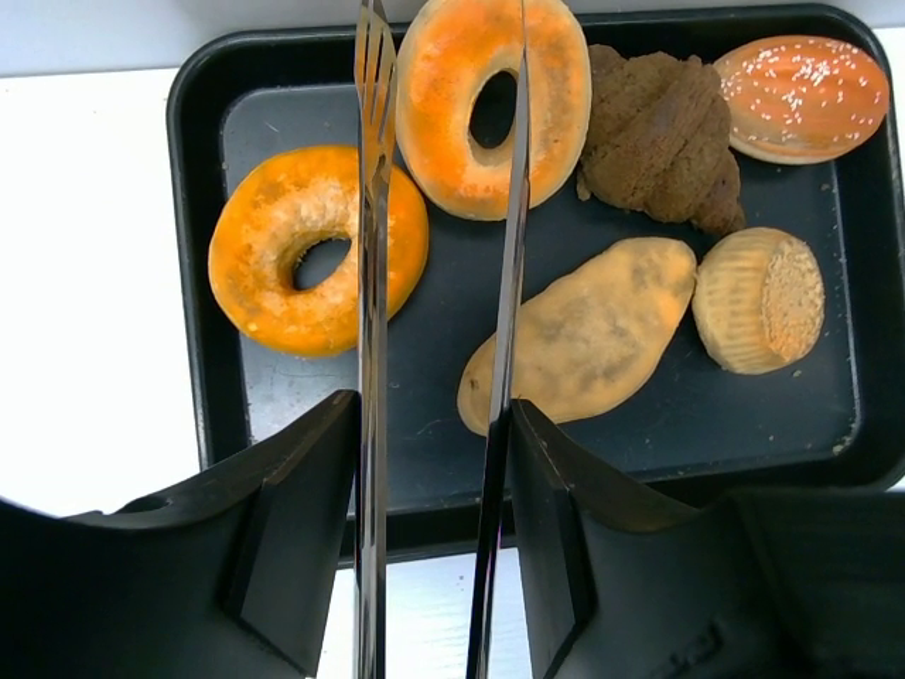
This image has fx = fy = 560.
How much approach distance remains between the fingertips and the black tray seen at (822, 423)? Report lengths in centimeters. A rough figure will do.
Roughly 7 centimeters.

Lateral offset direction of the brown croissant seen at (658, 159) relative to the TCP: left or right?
I'd say right.

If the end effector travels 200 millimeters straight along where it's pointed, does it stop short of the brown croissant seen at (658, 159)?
No.

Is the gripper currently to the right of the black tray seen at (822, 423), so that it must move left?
No.

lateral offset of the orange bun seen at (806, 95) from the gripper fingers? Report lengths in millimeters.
From here, 161 millimeters to the right.

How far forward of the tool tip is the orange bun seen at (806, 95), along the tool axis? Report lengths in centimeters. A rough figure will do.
Around 16 centimeters to go.

